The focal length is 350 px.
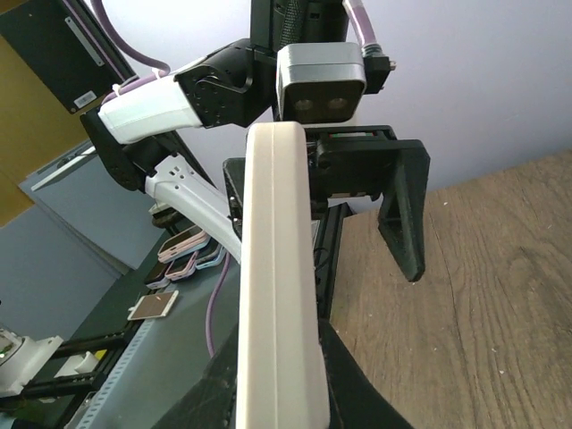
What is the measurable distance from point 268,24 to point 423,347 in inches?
15.70

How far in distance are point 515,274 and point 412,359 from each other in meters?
0.174

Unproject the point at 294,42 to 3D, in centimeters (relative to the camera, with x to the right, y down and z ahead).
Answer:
(0.7, -12.3, 24.9)

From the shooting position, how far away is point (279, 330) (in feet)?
0.180

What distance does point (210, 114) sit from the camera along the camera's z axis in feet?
1.069

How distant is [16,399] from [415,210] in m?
1.048

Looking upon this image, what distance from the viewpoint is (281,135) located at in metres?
0.073

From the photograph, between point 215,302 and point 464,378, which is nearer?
point 464,378

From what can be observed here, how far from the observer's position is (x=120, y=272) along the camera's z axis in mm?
3365

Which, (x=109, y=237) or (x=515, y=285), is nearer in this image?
(x=515, y=285)

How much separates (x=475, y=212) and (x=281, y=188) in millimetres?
596

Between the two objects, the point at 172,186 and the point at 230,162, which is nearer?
the point at 230,162

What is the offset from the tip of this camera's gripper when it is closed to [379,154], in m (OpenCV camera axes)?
(0.059, -0.073, 0.128)

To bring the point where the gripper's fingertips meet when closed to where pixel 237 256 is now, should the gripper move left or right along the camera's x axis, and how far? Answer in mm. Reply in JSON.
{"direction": "left", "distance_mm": 71}

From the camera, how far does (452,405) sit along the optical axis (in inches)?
14.31

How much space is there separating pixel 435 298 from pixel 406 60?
41.0 centimetres

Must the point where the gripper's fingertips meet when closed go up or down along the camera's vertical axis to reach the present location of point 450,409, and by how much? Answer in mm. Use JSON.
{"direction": "down", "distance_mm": 170}

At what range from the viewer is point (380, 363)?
1.455 ft

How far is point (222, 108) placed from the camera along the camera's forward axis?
31.0 cm

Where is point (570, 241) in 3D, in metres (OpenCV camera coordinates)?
(0.367, 0.035, 0.442)

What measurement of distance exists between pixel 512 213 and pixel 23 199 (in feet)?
11.329

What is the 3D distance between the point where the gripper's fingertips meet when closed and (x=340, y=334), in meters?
0.449

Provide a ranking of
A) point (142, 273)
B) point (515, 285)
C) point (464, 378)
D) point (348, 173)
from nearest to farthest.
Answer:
1. point (348, 173)
2. point (464, 378)
3. point (515, 285)
4. point (142, 273)

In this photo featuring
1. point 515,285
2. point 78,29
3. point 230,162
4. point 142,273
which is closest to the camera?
point 230,162

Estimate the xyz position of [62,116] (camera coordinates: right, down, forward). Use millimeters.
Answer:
(-2045, -901, 3178)

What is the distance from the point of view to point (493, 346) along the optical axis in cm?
38.9

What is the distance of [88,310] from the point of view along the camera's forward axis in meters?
3.073
